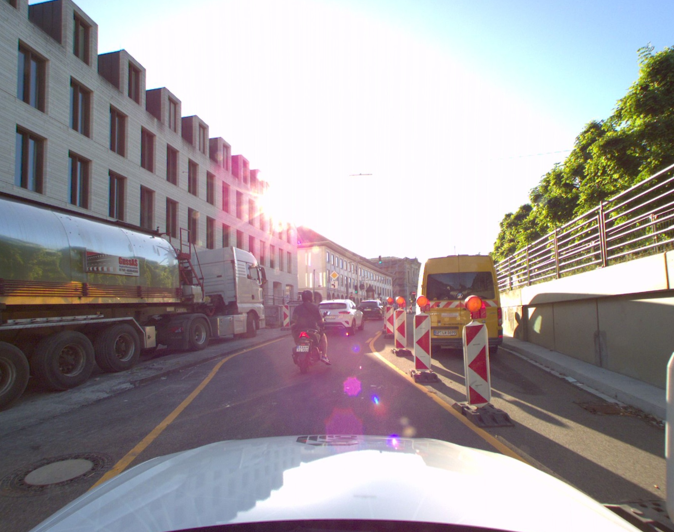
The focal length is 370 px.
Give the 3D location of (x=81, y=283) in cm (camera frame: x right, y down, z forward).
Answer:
(-495, 34, 692)

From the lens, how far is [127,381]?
651 cm

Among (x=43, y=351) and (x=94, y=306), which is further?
(x=94, y=306)

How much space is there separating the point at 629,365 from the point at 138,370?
8.97m

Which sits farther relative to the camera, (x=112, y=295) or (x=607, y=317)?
(x=112, y=295)

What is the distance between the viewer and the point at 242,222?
34.9 metres

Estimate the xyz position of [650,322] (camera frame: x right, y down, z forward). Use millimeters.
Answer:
(4551, 825, 5554)

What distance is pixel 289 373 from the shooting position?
7274mm

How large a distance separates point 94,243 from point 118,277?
2.81ft

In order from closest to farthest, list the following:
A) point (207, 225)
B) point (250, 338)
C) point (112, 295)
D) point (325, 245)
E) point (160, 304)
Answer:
point (112, 295), point (160, 304), point (250, 338), point (207, 225), point (325, 245)

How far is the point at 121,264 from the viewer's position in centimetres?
803

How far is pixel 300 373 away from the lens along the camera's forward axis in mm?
7101

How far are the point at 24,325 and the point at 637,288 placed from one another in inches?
371

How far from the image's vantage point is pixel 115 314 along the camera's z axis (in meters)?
8.20

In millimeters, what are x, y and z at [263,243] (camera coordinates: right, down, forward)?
(-7988, -2269, 39756)

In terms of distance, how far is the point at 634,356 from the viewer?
594cm

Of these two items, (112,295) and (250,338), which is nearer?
(112,295)

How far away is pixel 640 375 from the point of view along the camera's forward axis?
5784 mm

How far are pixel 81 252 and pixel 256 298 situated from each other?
8.07 metres

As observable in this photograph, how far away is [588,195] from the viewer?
1773 centimetres

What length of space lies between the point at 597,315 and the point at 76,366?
970cm

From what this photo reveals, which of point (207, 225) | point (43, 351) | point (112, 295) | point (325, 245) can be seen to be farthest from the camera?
point (325, 245)

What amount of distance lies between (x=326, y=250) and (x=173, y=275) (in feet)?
168
